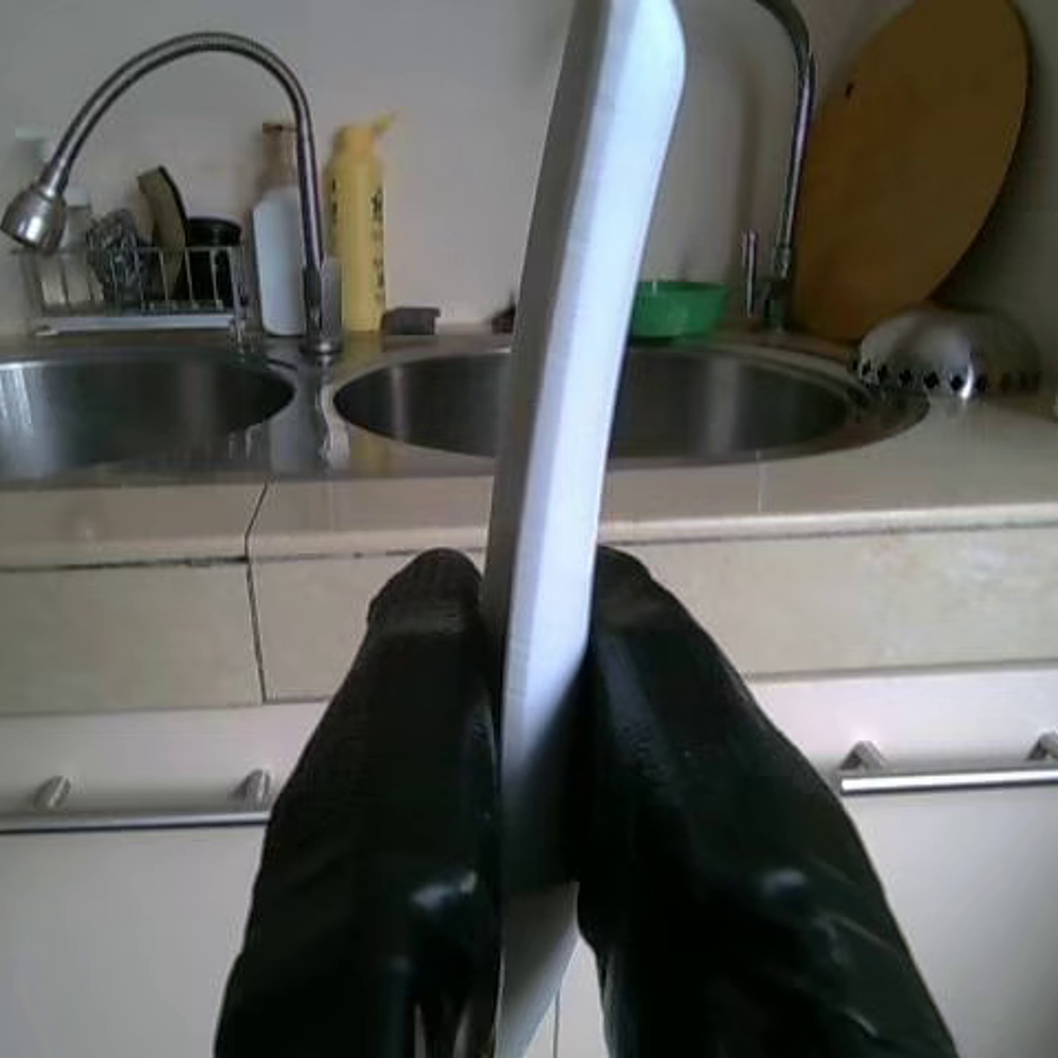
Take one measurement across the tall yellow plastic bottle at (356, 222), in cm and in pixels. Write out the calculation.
Actual size ≈ 18.5 cm
Edges: (351, 331), (361, 124)
Apparent size = √((361 − 351)² + (331 − 124)²) = 207 px
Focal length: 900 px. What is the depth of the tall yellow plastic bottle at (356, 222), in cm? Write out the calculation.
Distance from the camera = focal length × actual size / apparent size = 900 × 18.5 / 207 = 80.4 cm
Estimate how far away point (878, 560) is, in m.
0.390
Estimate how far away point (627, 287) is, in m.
0.070
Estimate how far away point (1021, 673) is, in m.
0.419
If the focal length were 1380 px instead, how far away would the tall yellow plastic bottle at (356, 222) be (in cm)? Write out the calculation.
Distance from the camera = focal length × actual size / apparent size = 1380 × 18.5 / 207 = 123.3 cm
